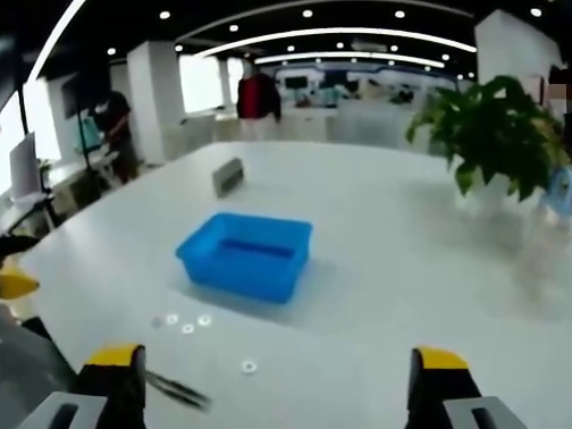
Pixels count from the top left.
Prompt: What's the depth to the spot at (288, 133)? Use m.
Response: 2.746m.

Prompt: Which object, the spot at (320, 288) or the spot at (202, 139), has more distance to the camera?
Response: The spot at (202, 139) sits farther back.

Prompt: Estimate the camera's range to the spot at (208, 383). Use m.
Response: That's 0.194m.

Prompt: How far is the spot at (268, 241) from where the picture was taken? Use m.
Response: I'd estimate 0.387m.

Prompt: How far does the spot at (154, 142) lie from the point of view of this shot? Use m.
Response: 3.598m or so.

